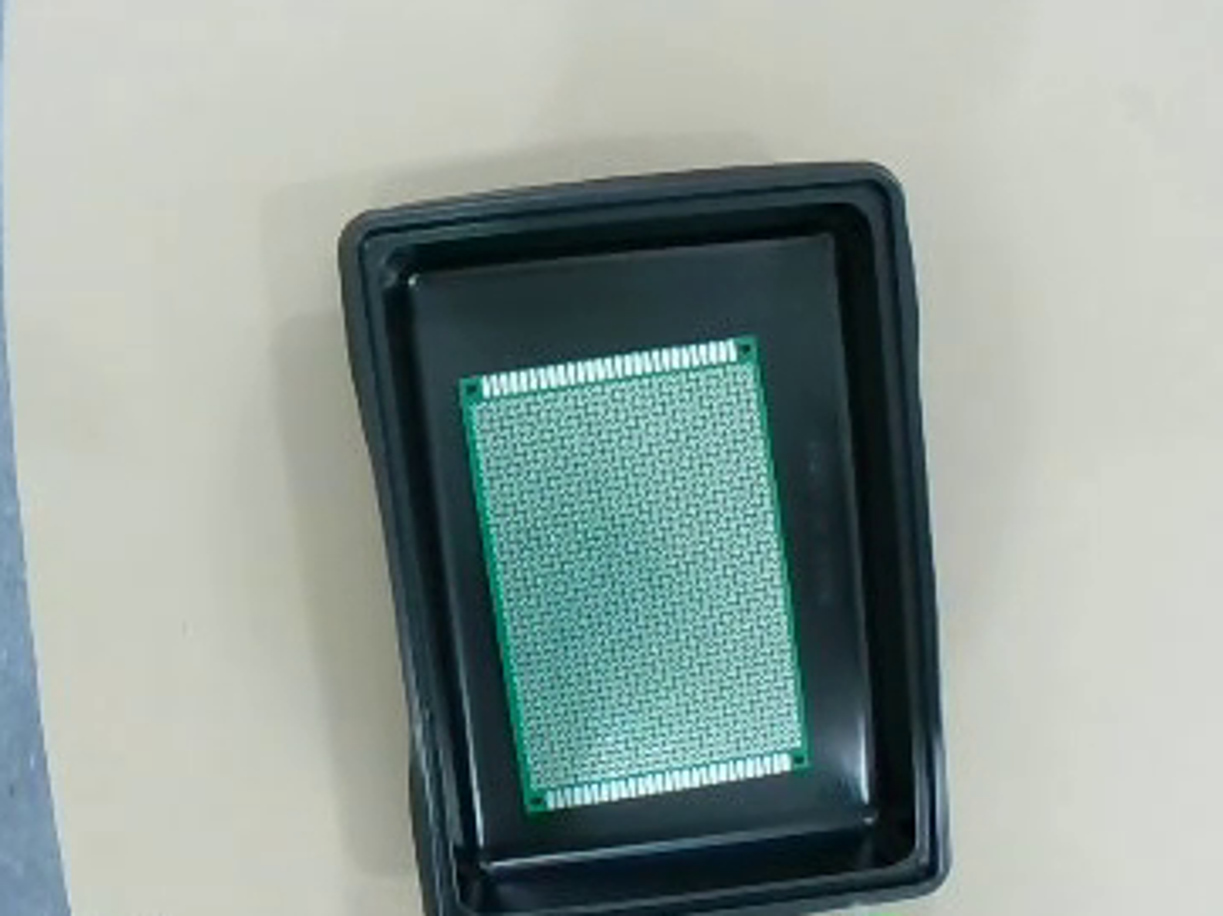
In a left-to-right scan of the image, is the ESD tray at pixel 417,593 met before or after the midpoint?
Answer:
Before.
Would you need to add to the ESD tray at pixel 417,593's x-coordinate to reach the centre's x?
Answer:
Yes.
